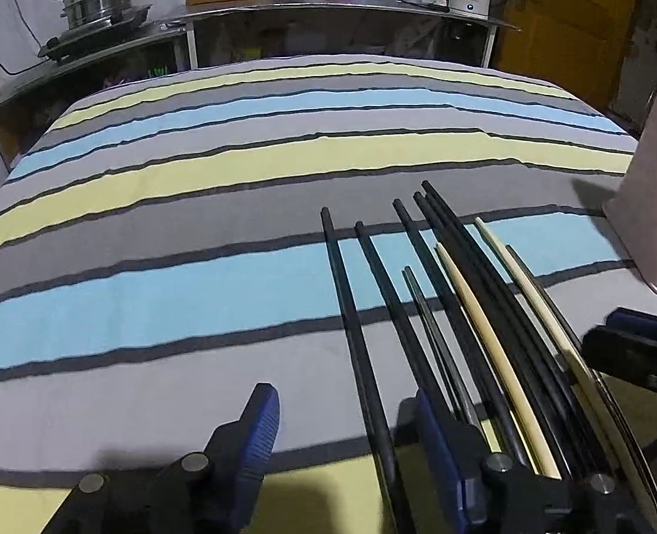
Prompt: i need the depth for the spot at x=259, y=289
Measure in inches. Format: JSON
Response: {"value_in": 6.1}

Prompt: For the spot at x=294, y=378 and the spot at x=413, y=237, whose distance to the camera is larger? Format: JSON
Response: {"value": "spot at x=413, y=237"}

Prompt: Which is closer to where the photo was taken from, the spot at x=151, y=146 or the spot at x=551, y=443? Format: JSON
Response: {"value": "spot at x=551, y=443"}

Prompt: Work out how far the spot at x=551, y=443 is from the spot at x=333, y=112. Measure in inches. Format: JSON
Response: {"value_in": 10.8}

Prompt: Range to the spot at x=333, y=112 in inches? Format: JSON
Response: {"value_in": 11.1}

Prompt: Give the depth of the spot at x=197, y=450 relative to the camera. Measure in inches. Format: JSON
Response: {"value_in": 4.2}

